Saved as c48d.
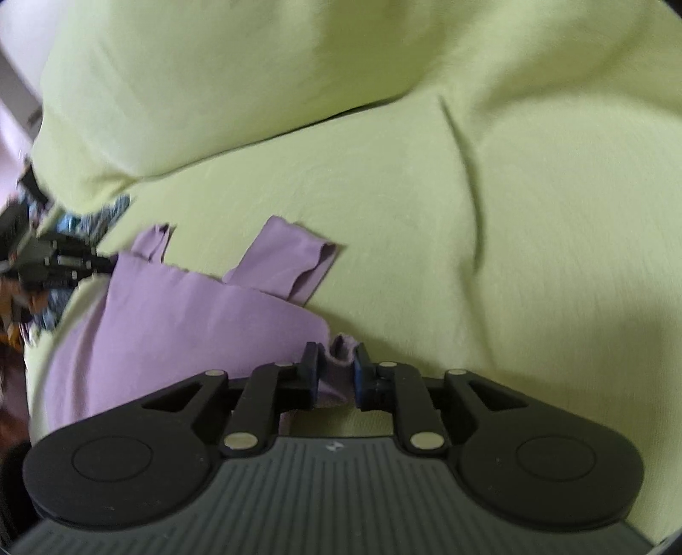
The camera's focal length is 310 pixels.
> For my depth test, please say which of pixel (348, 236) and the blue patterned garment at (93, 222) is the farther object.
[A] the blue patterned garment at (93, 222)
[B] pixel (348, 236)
A
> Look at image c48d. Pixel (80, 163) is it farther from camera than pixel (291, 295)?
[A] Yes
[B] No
A
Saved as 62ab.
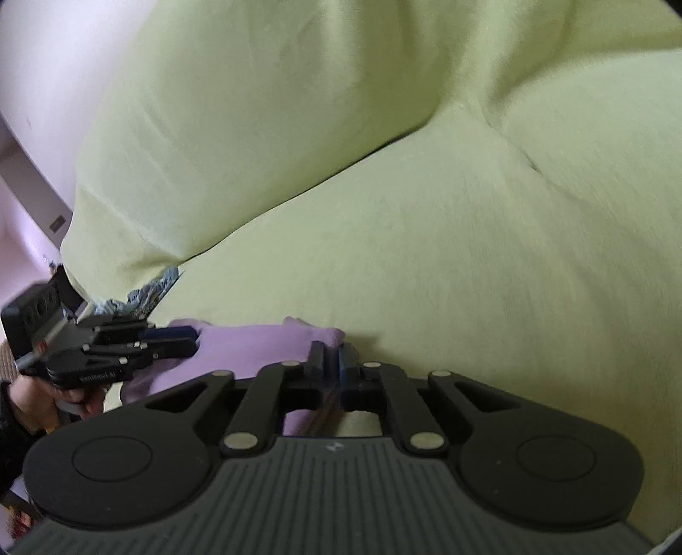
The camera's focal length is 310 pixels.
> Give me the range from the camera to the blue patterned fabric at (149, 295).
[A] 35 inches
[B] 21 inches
B
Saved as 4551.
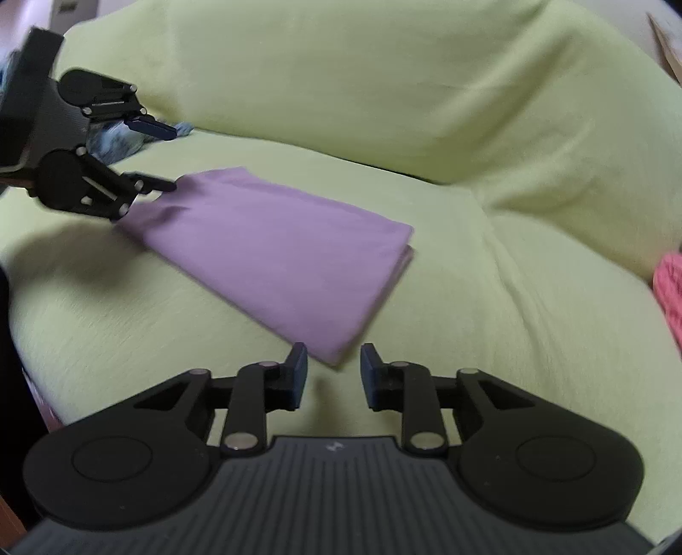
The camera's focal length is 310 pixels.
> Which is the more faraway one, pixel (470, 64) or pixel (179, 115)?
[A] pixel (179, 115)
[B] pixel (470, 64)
A
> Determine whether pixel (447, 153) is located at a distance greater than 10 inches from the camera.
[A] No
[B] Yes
B
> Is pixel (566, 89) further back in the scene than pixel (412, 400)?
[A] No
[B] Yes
B
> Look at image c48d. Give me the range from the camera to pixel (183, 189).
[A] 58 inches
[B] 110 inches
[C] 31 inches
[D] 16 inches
D
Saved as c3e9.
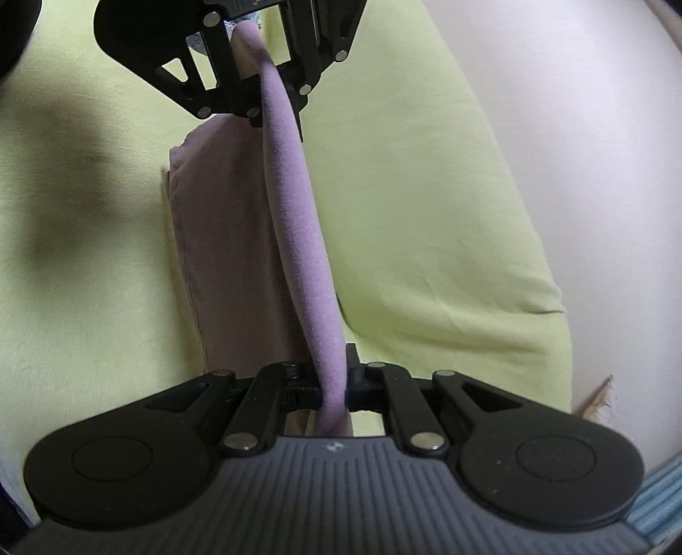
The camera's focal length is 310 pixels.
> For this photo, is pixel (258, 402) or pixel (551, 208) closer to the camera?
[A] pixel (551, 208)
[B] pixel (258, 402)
B
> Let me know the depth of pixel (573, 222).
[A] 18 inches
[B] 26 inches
B
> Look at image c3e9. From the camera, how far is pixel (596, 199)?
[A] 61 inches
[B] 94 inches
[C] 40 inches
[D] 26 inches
D
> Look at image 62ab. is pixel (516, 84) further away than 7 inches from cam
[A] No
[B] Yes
B
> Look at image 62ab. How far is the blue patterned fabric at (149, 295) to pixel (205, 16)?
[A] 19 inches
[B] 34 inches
A
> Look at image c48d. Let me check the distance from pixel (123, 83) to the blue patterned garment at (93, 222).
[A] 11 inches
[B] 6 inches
A
